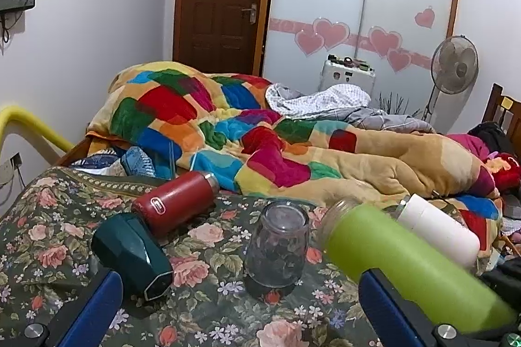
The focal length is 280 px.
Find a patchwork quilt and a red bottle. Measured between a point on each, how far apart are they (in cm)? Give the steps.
Patchwork quilt: at (215, 123), depth ~ 88.7 cm
Red bottle: at (187, 196), depth ~ 37.3 cm
Difference across the image ~ 22.2 cm
Depth difference = 88.7 - 37.3 = 51.4 cm
Straight-line distance = sqrt(difference across the image**2 + depth difference**2) = sqrt(22.2**2 + 51.4**2) = 56.0 cm
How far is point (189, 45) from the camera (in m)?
2.57
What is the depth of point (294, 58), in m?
1.97
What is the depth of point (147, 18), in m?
2.08
